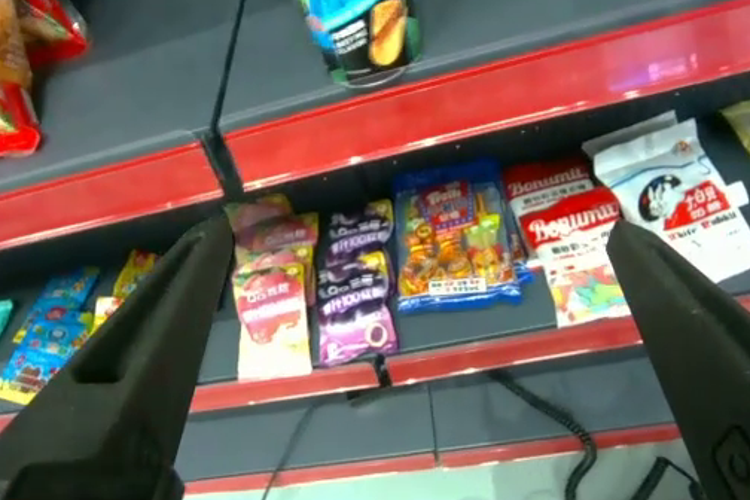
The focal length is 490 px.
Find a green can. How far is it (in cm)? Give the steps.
Location: (359, 11)
Opposite edges: (311, 34), (418, 34)
Span in the image = 418 − 311 = 107 px
Real span ≈ 6.3 cm
Depth = focal length × real span ÷ span in the image = 490 × 6.3 ÷ 107 = 28.9 cm
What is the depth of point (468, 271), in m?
0.660
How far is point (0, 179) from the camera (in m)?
0.374
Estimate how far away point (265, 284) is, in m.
0.736
